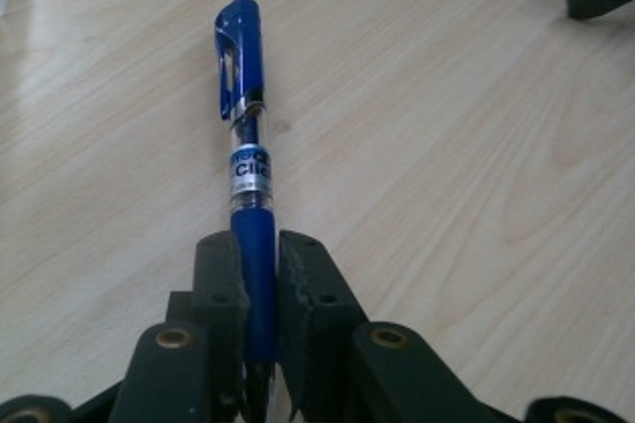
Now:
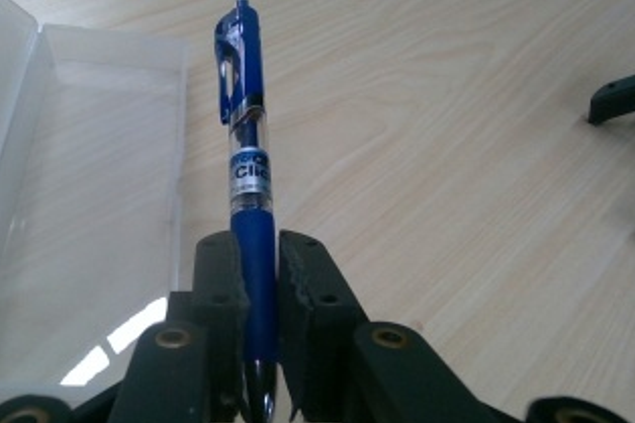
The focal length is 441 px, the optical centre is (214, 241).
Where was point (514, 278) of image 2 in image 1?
[406, 74]
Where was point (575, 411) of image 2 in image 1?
on the gripper
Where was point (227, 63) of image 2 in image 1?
moved
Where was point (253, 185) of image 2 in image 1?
moved
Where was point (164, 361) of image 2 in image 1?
on the gripper
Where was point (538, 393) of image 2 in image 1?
[431, 182]
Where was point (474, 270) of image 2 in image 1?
[356, 70]
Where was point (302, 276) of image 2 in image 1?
on the gripper
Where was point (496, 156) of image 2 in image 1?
out of view
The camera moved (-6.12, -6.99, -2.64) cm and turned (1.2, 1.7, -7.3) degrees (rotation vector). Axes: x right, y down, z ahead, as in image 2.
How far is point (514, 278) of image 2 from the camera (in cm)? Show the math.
In image 1: (406, 74)
Lens distortion: small
Corrected for the turn = (406, 74) rotated by (-1.2, -1.7, 7.3) degrees = (408, 111)
Disparity in y = 111 - 278 = -167 px
Pixels from centre = 111 - 241 = -130 px
Depth = (focal length * move down - pixels from centre * move ahead) / disparity = (441 * (-6.99) - (-130) * (-2.64)) / (-167) = (-3082.59 - 343.2) / (-167) = -3425.79 / (-167) = 20.5 cm
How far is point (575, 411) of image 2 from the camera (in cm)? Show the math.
In image 1: it moves with the camera, so can't triangulate
Depth: about 5.8 cm
